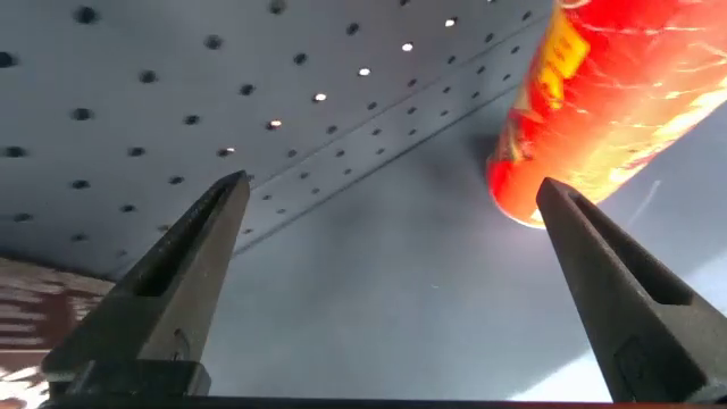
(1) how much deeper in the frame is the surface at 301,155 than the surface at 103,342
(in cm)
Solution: 13.7
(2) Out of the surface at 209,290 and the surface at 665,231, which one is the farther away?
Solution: surface at 665,231
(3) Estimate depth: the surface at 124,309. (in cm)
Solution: 7.3
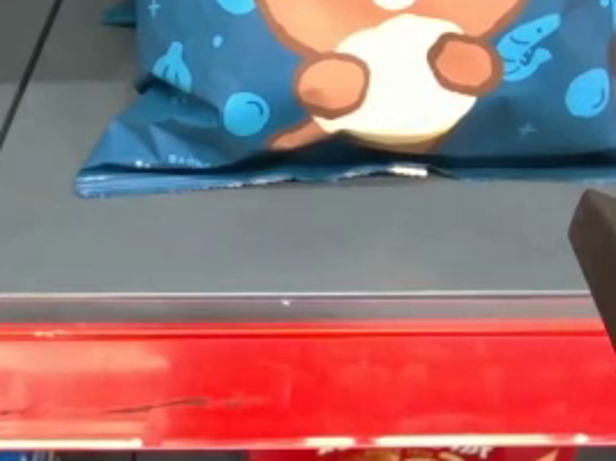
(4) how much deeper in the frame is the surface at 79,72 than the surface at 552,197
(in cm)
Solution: 6.2
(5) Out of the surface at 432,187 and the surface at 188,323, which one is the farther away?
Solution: surface at 432,187
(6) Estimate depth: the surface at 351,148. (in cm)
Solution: 28.4
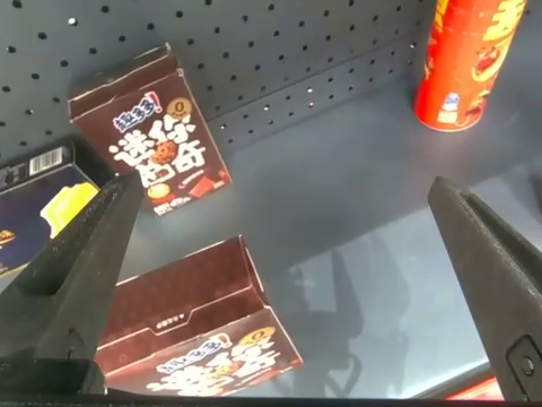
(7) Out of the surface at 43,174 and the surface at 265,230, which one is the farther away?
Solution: surface at 265,230
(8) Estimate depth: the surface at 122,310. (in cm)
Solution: 17.8
